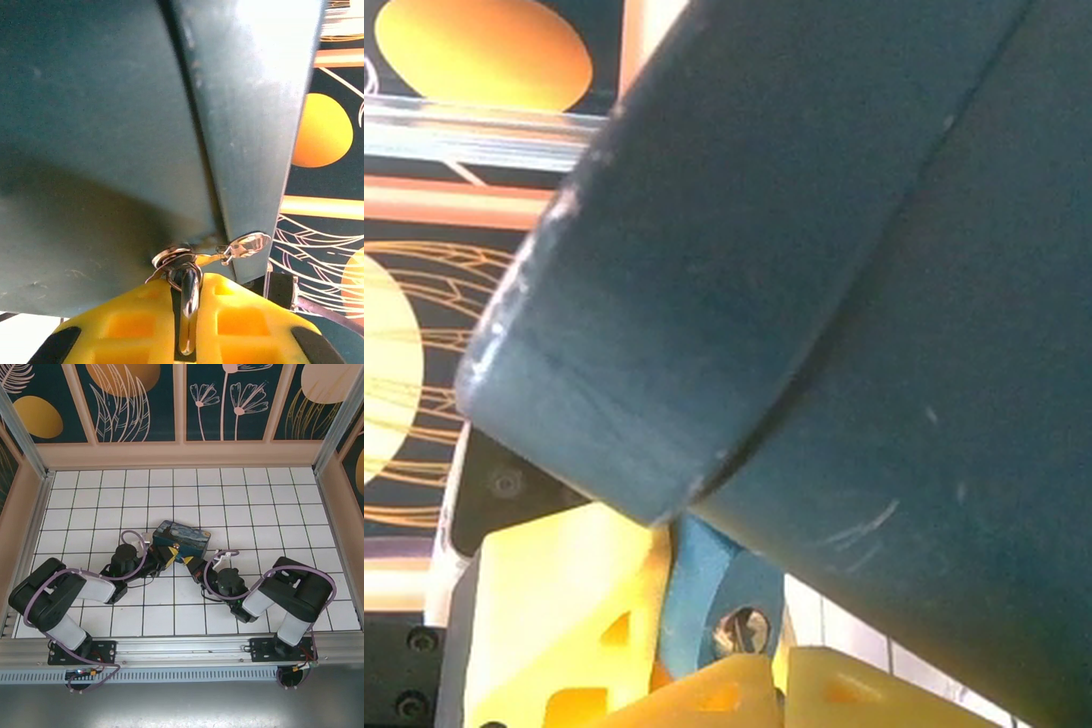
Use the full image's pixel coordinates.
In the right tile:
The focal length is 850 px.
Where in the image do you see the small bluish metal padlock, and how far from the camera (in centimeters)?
[704,592], 10.9 centimeters

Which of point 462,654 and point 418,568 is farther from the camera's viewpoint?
point 418,568

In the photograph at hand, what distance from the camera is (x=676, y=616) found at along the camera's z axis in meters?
0.115

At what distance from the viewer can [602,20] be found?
0.705 m

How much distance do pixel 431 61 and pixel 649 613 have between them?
74.0 centimetres

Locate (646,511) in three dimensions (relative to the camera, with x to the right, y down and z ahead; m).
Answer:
(-0.007, 0.012, 0.068)

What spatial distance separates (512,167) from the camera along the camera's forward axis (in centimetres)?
82.2

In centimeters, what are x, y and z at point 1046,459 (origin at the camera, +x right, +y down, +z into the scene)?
(2.5, 0.7, 6.4)

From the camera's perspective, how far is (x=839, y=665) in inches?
3.25

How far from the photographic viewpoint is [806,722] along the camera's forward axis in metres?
0.072

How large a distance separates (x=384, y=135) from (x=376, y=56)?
0.257 feet

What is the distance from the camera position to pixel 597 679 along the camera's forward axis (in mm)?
119

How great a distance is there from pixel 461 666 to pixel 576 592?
1.08 inches

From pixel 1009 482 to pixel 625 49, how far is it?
0.735 meters

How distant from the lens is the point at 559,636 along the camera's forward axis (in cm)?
11.8

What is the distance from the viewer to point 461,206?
80.4cm

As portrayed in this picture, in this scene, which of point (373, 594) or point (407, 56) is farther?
point (407, 56)

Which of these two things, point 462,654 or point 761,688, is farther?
point 462,654
